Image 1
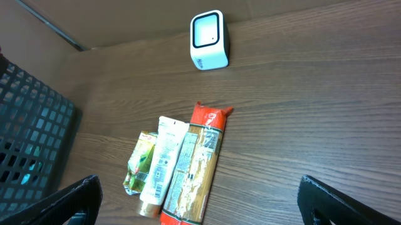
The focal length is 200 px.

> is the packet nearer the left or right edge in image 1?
Left.
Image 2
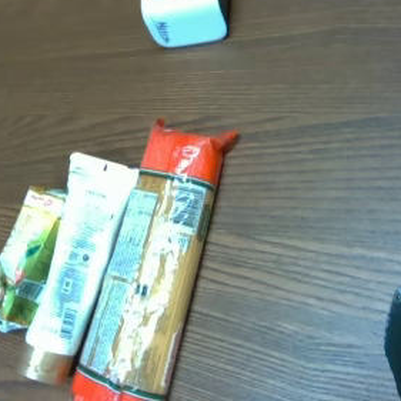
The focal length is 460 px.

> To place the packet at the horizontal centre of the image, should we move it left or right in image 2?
Right.
